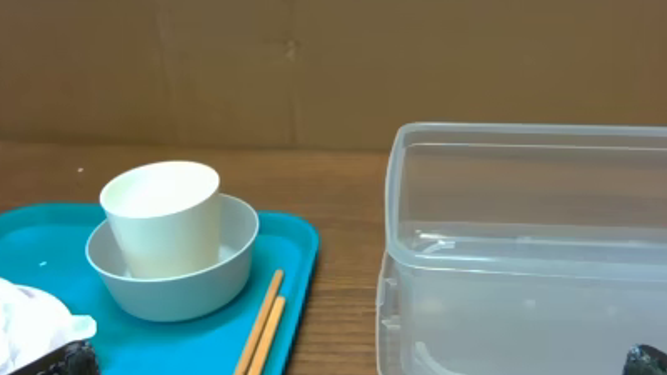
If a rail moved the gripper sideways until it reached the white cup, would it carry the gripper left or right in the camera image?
left
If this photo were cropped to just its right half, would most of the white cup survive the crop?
no
